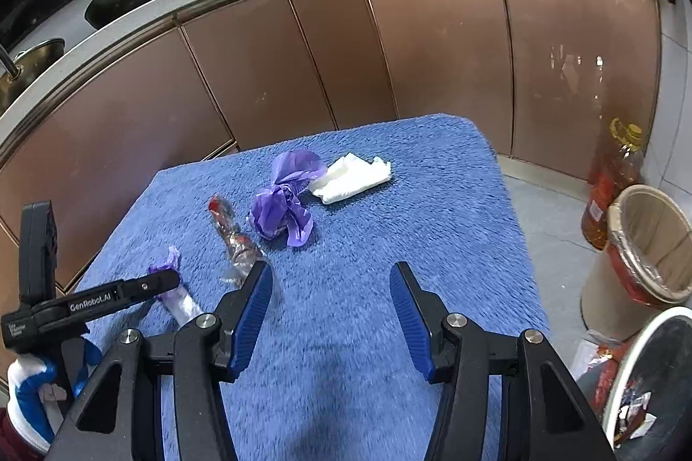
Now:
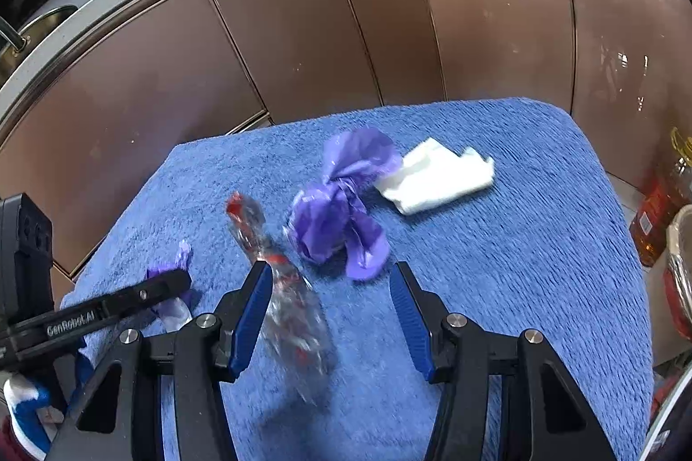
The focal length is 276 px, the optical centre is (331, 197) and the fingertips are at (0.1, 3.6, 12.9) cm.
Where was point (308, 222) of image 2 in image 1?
[260, 209]
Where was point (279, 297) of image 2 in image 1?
[243, 267]
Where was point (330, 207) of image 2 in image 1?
[273, 199]
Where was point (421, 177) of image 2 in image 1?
[340, 179]
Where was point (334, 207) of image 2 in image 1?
[276, 199]
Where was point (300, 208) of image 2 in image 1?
[255, 201]
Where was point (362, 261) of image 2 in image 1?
[298, 236]
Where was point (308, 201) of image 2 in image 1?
[259, 195]
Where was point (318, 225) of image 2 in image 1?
[266, 210]
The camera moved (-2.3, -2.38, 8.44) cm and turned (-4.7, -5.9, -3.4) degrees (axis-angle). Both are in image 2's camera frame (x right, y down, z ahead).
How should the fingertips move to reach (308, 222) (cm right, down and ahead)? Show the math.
Same point in image 1: (260, 209)
Lens distortion: small
Without the rotation = (260, 209) rotated by (4.7, 5.9, 3.4) degrees = (290, 183)
Shift in y = 183 - 222 = -39 px
Pixels from centre = 183 - 197 = -14 px
Depth = (focal length * move down - pixels from centre * move ahead) / shift = (276 * (-2.38) - (-14) * 8.44) / (-39) = (-656.88 - (-118.16)) / (-39) = -538.72 / (-39) = 13.8 cm
Right of the camera = (x - centre x) * depth / focal length = (308 - 331) * 13.8 / 276 = -1.2 cm
Down from the camera = (y - centre y) * depth / focal length = (222 - 197) * 13.8 / 276 = 1.2 cm
From the fingertips = (right, down, depth) - fingertips = (-1.2, 1.2, 13.8) - (0.1, 3.6, 12.9) = (-1.3, -2.4, 0.9) cm
Between the fingers? no
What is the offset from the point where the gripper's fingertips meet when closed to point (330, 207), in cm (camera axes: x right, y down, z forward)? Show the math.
Same point in image 1: (273, 199)
Lens distortion: small
Without the rotation = (273, 199) rotated by (4.7, 5.9, 3.4) degrees = (303, 174)
Shift in y = 174 - 207 = -33 px
Pixels from centre = 174 - 197 = -23 px
Depth = (focal length * move down - pixels from centre * move ahead) / shift = (276 * (-2.38) - (-23) * 8.44) / (-33) = (-656.88 - (-194.12)) / (-33) = -462.76 / (-33) = 14.0 cm
Right of the camera = (x - centre x) * depth / focal length = (330 - 331) * 14.0 / 276 = -0.1 cm
Down from the camera = (y - centre y) * depth / focal length = (207 - 197) * 14.0 / 276 = 0.5 cm
From the fingertips = (right, down, depth) - fingertips = (-0.1, 0.5, 14.0) - (0.1, 3.6, 12.9) = (-0.2, -3.1, 1.1) cm
Between the fingers? no
